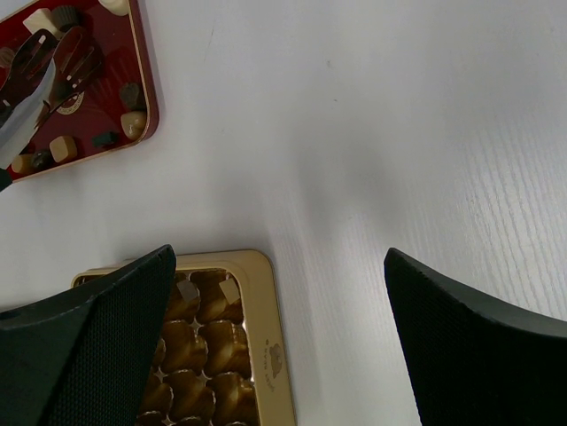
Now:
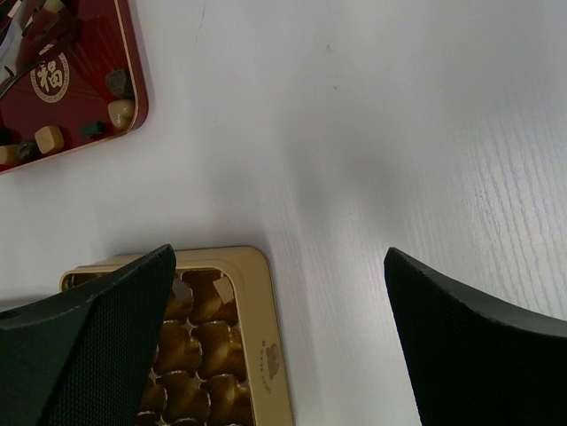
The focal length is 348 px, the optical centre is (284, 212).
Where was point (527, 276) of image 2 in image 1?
[517, 276]
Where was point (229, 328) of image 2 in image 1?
[234, 329]
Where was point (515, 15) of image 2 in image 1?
[498, 35]
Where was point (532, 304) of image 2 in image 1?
[523, 303]
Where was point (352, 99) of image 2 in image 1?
[351, 111]
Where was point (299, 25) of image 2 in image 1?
[301, 43]
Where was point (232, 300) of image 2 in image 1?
[237, 300]
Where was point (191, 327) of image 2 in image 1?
[198, 326]
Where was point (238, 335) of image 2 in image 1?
[242, 336]
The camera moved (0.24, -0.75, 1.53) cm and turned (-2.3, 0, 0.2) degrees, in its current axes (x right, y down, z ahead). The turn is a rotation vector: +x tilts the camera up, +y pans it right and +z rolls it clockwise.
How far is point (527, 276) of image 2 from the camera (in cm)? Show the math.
In image 1: (517, 276)
Lens distortion: small
With the camera's turn undone = (517, 276) rotated by (2.3, 0, -0.2) degrees = (516, 261)
Shift in y = 261 - 276 = -15 px
Pixels from centre = 261 - 212 = 49 px
Depth = (focal length * move down - pixels from centre * move ahead) / shift = (348 * (-0.75) - 49 * 1.53) / (-15) = (-261 - 74.97) / (-15) = -335.97 / (-15) = 22.4 cm
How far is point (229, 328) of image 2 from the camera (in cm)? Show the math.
In image 1: (234, 329)
Lens distortion: small
With the camera's turn undone = (234, 329) rotated by (2.3, 0, -0.2) degrees = (235, 314)
Shift in y = 314 - 328 = -14 px
Pixels from centre = 314 - 212 = 102 px
Depth = (focal length * move down - pixels from centre * move ahead) / shift = (348 * (-0.75) - 102 * 1.53) / (-14) = (-261 - 156.06) / (-14) = -417.06 / (-14) = 29.8 cm
